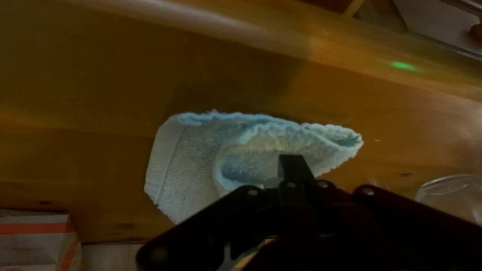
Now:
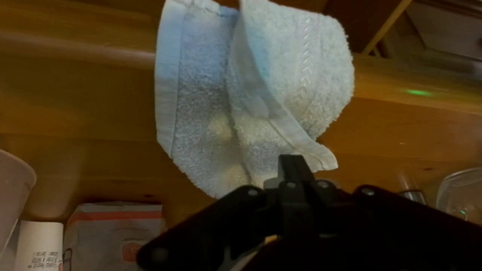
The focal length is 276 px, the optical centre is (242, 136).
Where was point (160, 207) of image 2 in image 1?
[65, 217]
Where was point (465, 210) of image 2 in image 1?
hidden
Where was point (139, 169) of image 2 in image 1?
[4, 166]
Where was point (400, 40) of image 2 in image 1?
[379, 18]
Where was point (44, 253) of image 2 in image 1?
out of view
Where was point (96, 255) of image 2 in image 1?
out of view
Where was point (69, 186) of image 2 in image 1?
out of view
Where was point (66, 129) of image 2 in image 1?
out of view
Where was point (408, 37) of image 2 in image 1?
[388, 17]
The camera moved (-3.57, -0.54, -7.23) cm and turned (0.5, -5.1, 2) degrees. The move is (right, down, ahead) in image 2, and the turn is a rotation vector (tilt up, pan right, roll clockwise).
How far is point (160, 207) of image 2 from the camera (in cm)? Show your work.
Match in image 1: (65, 217)
Lens distortion: small
Corrected for the turn = (65, 217) rotated by (-0.5, 5.1, -2) degrees = (100, 221)
Disparity in x = 100 - 160 = -60 px
Pixels from centre = 100 - 242 = -142 px
Depth = (focal length × move right - pixels from centre × move ahead) / disparity = (276 × (-3.57) - (-142) × (-7.23)) / (-60) = (-985.32 - 1026.66) / (-60) = -2011.98 / (-60) = 33.5 cm
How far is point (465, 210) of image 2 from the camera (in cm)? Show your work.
Match in image 1: hidden, so can't triangulate
Estimated depth ≈ 36.6 cm
